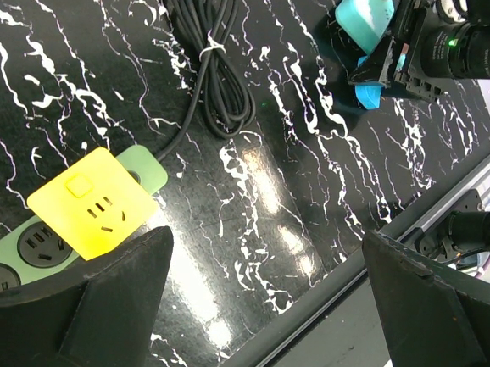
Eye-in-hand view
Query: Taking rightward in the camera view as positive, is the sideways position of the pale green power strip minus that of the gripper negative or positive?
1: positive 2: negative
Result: 2
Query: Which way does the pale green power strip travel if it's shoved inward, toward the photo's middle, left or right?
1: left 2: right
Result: 2
